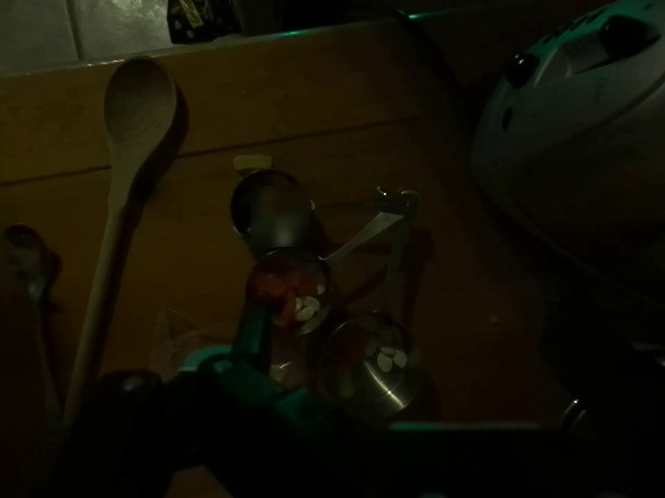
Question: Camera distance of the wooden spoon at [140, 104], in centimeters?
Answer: 39.6 cm.

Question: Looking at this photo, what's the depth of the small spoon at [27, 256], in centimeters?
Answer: 39.0 cm.

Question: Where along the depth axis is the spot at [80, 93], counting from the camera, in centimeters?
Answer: 39.4 cm.

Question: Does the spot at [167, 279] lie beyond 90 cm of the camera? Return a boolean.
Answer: False

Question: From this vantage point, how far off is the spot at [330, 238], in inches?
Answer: 16.8 in.

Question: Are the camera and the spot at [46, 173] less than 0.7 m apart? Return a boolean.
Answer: True

